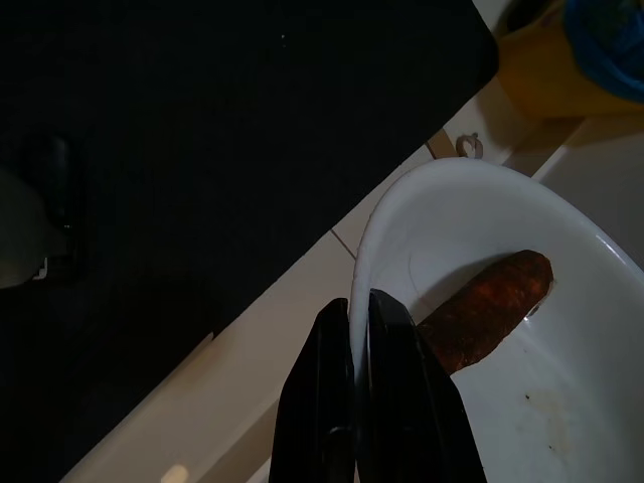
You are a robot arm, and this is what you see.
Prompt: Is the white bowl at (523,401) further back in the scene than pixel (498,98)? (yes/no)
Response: No

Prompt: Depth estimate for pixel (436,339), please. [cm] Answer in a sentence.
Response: Pixel (436,339) sits 12.2 cm from the camera.

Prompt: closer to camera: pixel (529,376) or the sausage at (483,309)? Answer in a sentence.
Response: Checking pixel (529,376) against the sausage at (483,309), the one with less depth is the sausage at (483,309).

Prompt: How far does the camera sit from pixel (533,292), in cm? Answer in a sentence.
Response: The z-distance from the camera to pixel (533,292) is 14.8 cm.

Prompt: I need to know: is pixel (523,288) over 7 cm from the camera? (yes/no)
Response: Yes

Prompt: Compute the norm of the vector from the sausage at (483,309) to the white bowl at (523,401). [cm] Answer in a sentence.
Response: Taking depth into account, the sausage at (483,309) and the white bowl at (523,401) are 4.8 cm apart.

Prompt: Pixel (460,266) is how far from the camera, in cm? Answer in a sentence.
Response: Judging by eye, pixel (460,266) is 15.8 cm from the camera.

